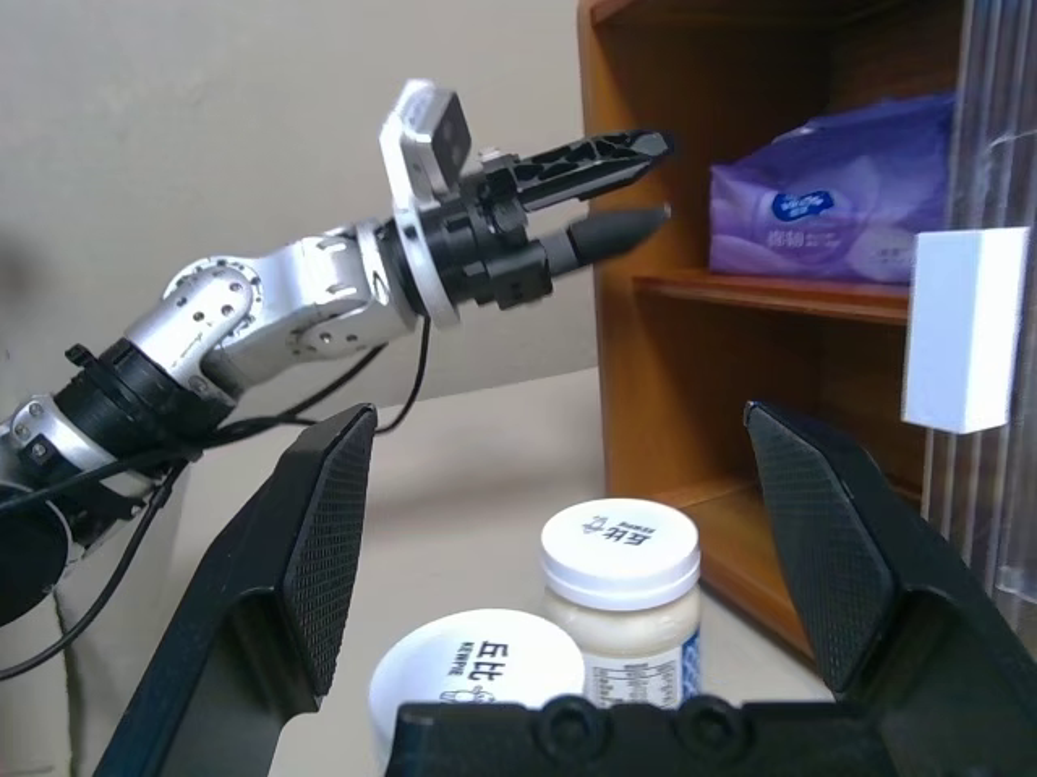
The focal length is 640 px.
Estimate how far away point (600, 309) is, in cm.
36.4
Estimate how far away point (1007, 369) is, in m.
0.181
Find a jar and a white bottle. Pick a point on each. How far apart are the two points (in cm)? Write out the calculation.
Jar: pixel (477, 656), depth: about 17.5 cm
White bottle: pixel (621, 557), depth: about 21.8 cm
Gap across the image: about 5.0 cm
Depth gap = 21.8 - 17.5 = 4.3 cm
Straight-line distance = sqrt(gap across the image^2 + depth gap^2) = sqrt(5.0^2 + 4.3^2) = 6.6 cm
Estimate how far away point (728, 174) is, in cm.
33.2
